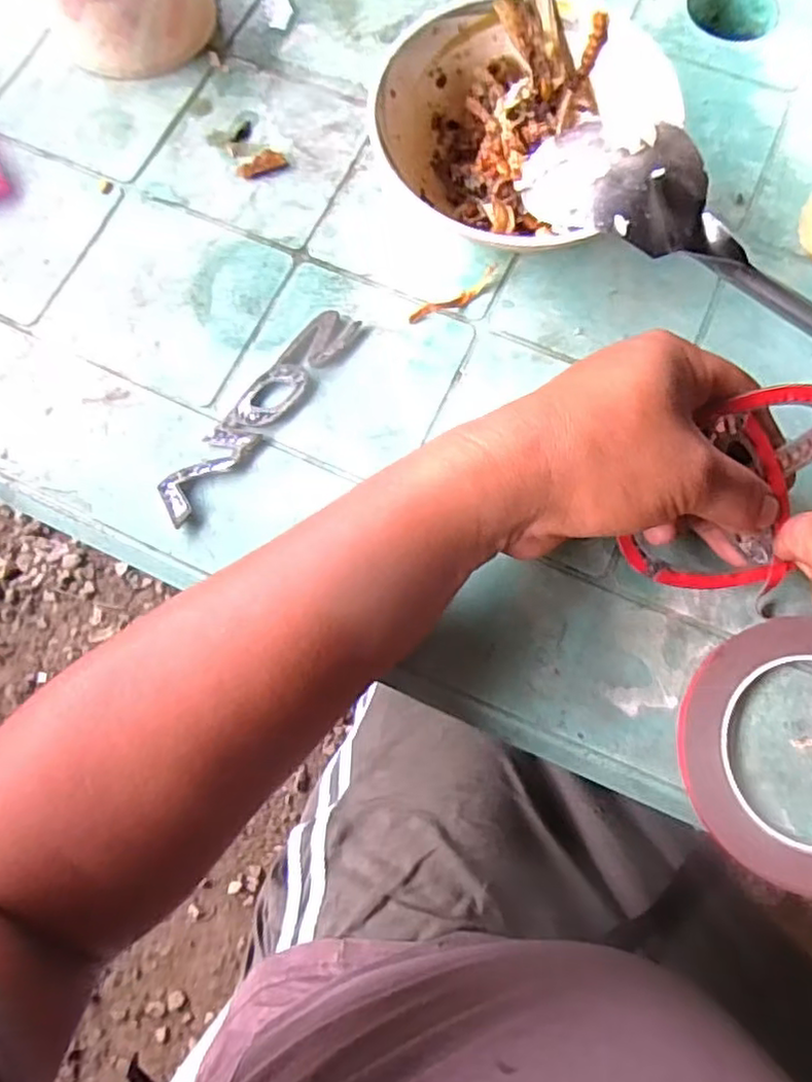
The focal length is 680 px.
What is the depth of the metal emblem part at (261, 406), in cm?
34.3
